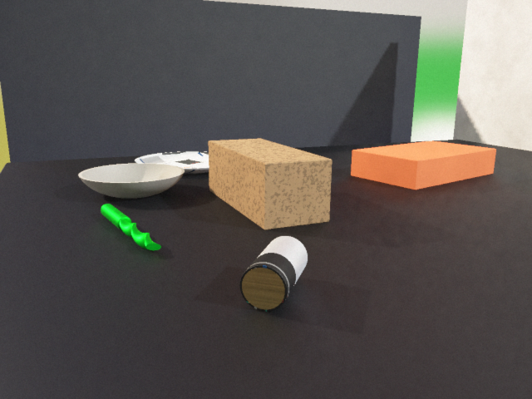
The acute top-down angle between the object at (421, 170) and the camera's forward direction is 53 degrees.
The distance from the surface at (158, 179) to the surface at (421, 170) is 295 mm.
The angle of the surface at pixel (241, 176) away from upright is 0 degrees.
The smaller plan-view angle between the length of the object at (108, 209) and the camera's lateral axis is 56 degrees.
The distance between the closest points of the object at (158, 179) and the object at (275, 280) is 200 mm.
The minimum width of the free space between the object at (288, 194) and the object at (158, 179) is 26 mm.
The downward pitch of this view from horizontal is 14 degrees.
